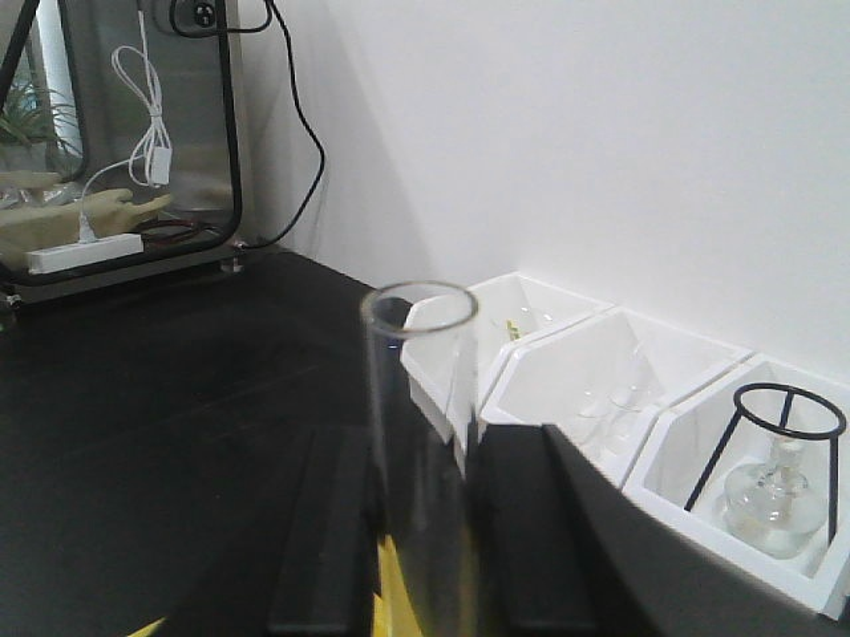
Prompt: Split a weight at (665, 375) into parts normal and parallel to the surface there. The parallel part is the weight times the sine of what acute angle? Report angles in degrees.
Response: 86

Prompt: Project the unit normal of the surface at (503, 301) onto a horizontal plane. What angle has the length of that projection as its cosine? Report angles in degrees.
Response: 13

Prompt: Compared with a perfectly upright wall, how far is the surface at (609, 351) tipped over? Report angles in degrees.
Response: 10

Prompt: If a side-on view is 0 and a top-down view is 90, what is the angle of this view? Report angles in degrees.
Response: 24

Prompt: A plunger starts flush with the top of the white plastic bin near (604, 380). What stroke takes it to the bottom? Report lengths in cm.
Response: 10.5

